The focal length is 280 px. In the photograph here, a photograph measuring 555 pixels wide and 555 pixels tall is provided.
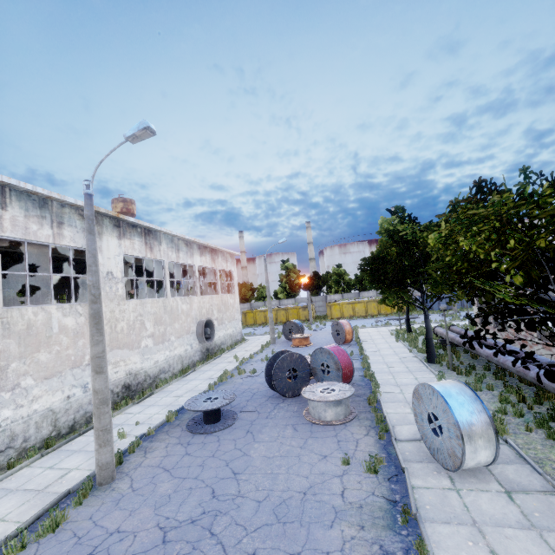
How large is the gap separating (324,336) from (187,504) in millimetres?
22998

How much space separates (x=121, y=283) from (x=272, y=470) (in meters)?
12.3

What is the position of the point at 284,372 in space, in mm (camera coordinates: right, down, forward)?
(344, 4430, 12945)

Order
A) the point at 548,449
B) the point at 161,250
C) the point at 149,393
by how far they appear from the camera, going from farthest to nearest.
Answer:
the point at 161,250, the point at 149,393, the point at 548,449

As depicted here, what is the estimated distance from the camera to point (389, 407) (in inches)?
434

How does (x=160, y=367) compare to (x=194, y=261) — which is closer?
(x=160, y=367)

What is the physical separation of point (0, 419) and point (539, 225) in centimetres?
1639

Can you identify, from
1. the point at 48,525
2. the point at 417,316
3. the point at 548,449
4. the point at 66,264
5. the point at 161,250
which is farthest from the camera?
the point at 417,316

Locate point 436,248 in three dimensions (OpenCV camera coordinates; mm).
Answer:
(4294, -784, 7488)

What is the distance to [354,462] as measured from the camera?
303 inches

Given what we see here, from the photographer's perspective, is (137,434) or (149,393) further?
(149,393)

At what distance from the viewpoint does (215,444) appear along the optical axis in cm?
953

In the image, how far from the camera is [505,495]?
6.11 m

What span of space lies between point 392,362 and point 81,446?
15.8 meters

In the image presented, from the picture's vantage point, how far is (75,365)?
1210cm

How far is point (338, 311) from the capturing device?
4272 cm

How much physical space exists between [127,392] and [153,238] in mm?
9350

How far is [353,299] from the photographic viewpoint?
45875 millimetres

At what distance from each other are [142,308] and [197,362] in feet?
22.3

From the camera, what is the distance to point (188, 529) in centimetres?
607

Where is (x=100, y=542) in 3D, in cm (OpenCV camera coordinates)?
(-381, 570, 597)

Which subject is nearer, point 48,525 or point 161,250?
point 48,525

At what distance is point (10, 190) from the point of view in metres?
10.4
